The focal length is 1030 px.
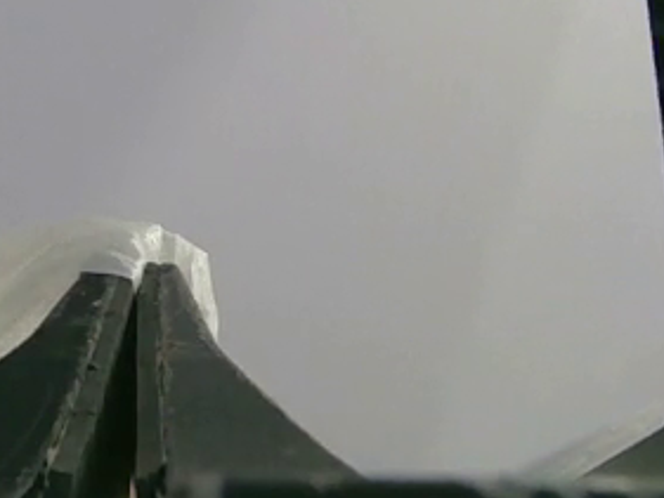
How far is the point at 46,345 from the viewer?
0.103 meters

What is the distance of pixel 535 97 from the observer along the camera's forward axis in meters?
0.794

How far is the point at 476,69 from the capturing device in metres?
0.754

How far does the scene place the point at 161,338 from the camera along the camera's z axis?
4.21 inches

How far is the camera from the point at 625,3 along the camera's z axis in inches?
31.44

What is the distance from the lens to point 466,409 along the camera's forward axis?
89.6 centimetres

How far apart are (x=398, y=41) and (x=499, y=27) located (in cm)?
8.5

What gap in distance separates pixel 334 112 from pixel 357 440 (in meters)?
0.283

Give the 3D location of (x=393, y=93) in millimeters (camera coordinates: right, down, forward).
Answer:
(41, -110, 726)

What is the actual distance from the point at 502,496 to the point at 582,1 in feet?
2.578

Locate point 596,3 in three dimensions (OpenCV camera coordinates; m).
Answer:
(0.193, -0.184, 0.784)

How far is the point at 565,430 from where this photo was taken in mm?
972

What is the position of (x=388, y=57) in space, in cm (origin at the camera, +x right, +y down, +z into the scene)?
(3.7, -13.2, 71.1)

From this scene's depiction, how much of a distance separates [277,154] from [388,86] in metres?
0.094

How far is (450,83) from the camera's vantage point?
748mm

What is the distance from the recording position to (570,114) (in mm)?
817

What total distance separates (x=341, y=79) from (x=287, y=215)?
0.103 meters

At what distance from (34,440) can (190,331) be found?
3.1cm
